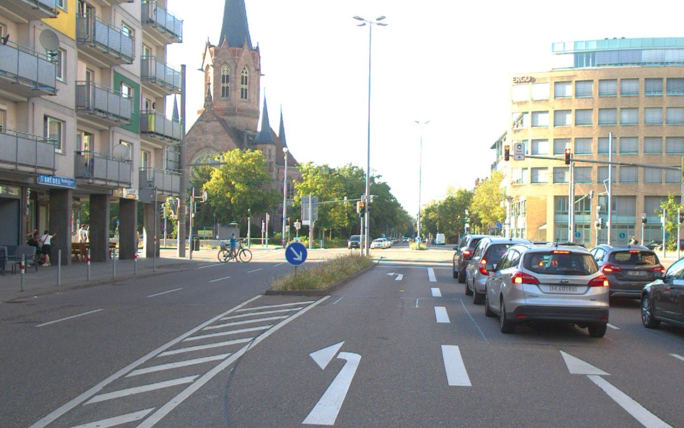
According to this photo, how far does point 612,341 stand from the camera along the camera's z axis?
38.4 feet

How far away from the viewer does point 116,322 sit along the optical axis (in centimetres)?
1350

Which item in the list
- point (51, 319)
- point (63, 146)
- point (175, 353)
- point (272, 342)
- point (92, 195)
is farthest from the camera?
point (92, 195)

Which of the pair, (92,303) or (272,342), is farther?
(92,303)

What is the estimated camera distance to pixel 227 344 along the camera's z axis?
34.6ft

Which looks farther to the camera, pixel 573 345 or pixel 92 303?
pixel 92 303

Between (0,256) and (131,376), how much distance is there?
18362 millimetres

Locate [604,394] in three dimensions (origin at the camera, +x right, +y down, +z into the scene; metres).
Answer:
(2.74, 1.79, 7.50)

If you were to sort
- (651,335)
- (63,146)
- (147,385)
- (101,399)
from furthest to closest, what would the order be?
(63,146), (651,335), (147,385), (101,399)

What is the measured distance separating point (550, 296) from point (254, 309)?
667 centimetres

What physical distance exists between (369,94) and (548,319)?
3568 centimetres

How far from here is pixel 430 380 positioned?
805 cm

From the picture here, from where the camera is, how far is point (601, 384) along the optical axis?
26.2 feet

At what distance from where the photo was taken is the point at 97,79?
35.2 meters

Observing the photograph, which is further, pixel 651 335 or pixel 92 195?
pixel 92 195

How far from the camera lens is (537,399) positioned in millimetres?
7248

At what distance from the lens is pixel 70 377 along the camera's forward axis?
27.1ft

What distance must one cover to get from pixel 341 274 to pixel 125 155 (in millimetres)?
15850

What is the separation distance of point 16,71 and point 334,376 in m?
21.8

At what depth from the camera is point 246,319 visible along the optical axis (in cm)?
1371

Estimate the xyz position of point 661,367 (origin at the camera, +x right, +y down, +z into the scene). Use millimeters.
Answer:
(4110, 1882, 9207)

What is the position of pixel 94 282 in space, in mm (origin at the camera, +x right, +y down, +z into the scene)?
(-7848, 2078, 23610)

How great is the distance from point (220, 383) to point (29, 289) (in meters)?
14.8
